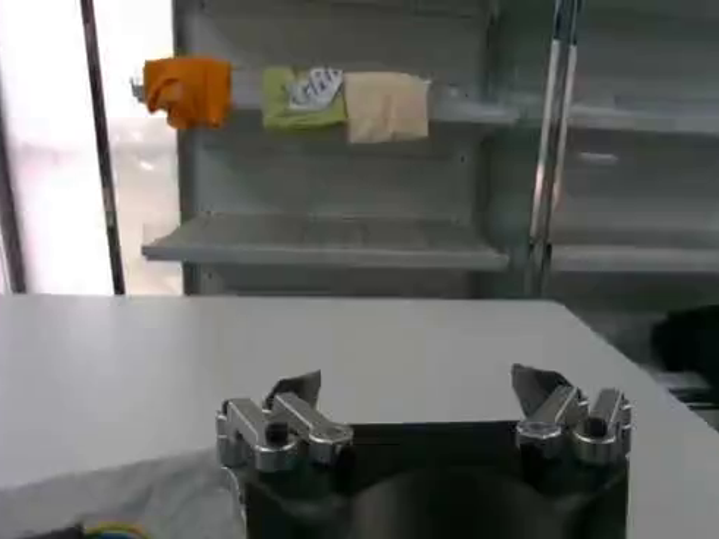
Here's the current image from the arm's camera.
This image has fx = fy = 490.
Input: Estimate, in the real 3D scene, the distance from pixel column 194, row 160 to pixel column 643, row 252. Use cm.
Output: 136 centimeters.
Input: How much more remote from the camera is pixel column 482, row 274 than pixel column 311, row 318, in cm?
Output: 95 centimeters.
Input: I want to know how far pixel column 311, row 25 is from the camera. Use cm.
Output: 146 centimeters.
